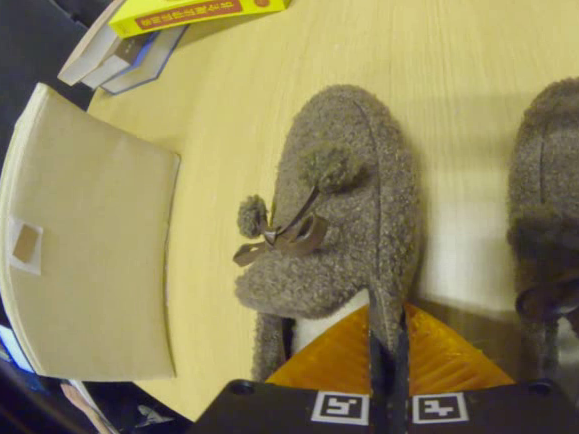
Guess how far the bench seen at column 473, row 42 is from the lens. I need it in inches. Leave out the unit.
6.7
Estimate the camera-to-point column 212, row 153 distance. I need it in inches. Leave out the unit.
11.2
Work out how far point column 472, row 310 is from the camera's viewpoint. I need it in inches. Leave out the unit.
5.8
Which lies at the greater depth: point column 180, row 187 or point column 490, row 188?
point column 180, row 187
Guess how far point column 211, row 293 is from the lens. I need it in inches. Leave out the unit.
10.1
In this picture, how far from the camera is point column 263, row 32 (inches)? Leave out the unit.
11.8
